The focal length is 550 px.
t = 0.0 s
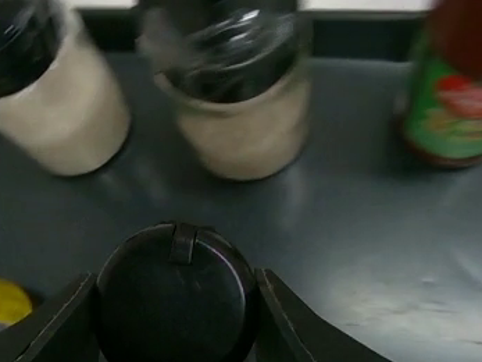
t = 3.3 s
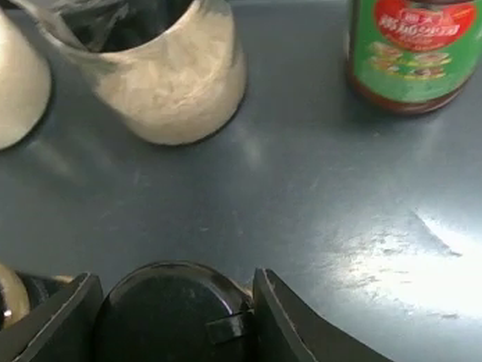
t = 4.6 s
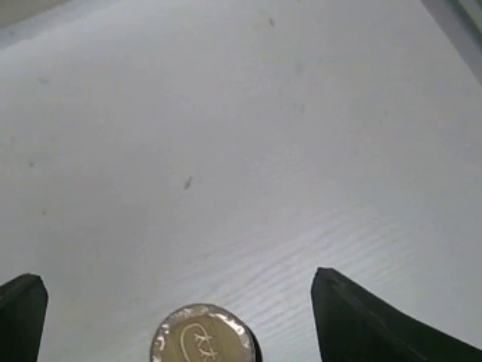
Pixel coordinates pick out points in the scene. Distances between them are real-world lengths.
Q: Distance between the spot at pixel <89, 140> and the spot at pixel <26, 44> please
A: 8.4 cm.
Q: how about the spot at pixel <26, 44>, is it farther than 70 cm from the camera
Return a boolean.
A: False
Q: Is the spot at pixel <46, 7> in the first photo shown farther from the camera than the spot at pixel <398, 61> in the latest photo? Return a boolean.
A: False
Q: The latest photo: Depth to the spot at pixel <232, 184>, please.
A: 31.9 cm.
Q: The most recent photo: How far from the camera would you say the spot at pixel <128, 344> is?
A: 28.5 cm.
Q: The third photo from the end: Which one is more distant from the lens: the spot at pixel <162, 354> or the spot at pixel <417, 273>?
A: The spot at pixel <417, 273>.
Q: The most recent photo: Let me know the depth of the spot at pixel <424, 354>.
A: 8.7 cm.
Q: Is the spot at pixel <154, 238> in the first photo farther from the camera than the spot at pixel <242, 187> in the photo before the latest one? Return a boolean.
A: False
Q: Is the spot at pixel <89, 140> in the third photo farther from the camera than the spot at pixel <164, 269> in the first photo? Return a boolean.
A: True
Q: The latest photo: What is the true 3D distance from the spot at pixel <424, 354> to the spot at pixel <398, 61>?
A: 28.9 cm.
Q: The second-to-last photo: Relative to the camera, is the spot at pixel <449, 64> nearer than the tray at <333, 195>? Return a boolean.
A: True
